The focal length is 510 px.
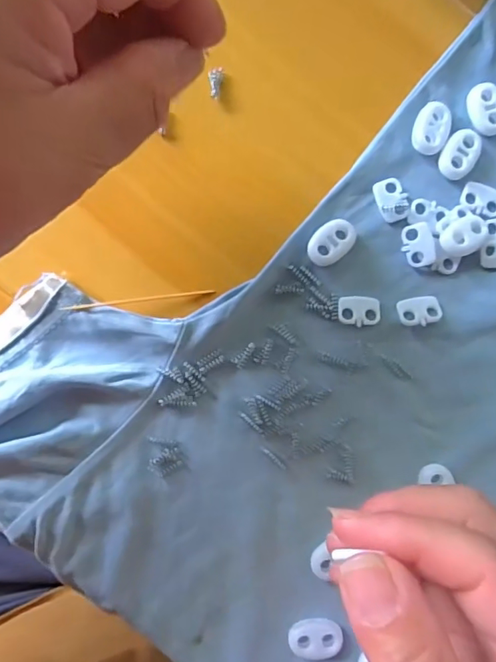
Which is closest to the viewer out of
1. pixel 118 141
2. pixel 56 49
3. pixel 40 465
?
pixel 56 49

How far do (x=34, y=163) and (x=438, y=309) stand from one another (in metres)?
0.17

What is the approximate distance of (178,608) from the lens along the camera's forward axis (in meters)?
0.21

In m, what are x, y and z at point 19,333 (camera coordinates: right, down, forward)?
(-0.095, 0.001, 0.213)

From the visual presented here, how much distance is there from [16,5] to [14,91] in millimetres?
17

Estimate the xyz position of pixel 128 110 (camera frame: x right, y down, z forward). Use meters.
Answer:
(-0.032, -0.060, 0.140)

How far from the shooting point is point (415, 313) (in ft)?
0.73

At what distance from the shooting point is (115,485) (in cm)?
21.4

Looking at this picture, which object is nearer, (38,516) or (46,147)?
(46,147)

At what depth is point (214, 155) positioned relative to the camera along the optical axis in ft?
0.73

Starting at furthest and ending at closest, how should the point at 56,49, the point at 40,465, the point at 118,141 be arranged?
the point at 40,465
the point at 118,141
the point at 56,49

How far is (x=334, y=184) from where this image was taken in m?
0.22

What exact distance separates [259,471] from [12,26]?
6.87 inches

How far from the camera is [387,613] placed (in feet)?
0.44

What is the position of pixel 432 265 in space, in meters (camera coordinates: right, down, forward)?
(0.080, -0.028, 0.224)

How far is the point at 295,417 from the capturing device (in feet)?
0.72

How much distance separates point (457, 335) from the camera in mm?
223

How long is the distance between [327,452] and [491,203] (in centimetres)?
13.1

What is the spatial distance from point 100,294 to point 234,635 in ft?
0.51

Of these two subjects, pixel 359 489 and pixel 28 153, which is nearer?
pixel 28 153

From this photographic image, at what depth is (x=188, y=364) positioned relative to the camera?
8.50 inches

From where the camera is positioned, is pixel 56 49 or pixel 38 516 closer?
pixel 56 49

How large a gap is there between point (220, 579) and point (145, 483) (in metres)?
0.05
